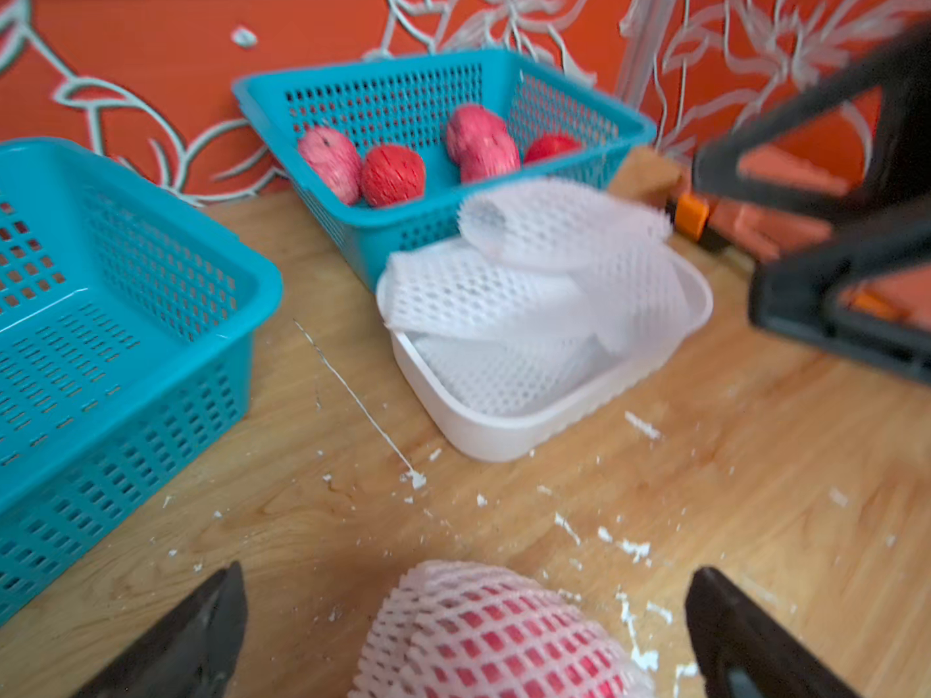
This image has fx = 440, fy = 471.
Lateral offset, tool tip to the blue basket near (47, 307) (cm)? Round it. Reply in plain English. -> For the fingers to line up with the blue basket near (47, 307), the hand should shift 33 cm to the left.
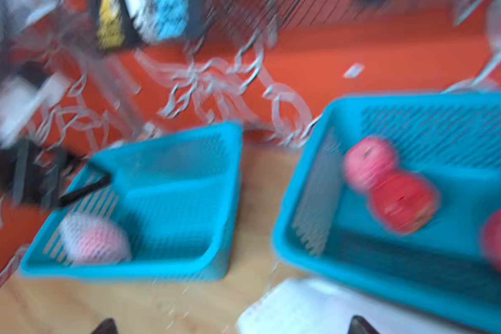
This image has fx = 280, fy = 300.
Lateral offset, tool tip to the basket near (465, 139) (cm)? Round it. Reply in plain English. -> For the fingers to line up with the basket near (465, 139), the hand should shift 30 cm to the right.
